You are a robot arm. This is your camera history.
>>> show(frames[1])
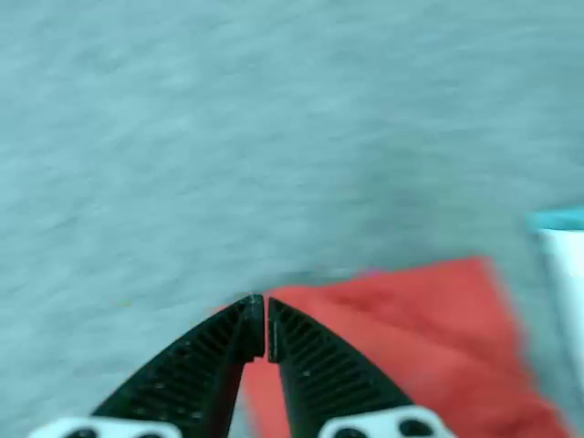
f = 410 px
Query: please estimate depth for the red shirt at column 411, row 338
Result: 10 inches
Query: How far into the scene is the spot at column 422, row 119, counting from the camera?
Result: 11 inches
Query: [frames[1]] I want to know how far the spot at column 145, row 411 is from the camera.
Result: 3 inches
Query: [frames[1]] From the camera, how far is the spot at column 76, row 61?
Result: 10 inches
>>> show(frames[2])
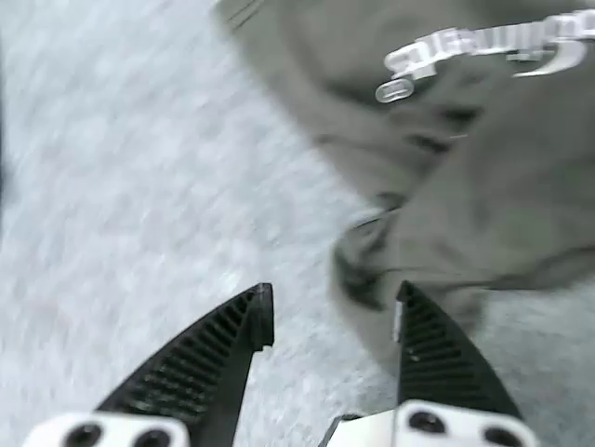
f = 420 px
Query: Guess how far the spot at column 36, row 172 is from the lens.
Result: 11 inches
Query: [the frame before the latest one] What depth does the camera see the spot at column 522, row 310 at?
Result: 11 inches
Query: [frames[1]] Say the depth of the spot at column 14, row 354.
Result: 10 inches
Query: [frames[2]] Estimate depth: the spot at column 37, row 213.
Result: 11 inches
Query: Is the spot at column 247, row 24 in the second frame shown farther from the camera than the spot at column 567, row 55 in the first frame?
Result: no
